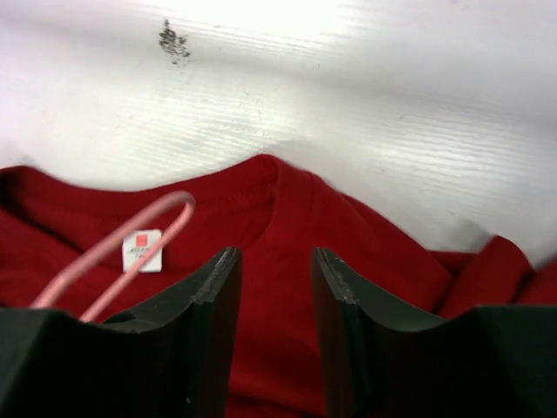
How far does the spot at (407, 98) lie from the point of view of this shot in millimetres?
172
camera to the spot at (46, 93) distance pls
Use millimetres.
200
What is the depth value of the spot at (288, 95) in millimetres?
181
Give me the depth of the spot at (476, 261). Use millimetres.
166
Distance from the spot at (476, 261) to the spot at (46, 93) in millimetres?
254
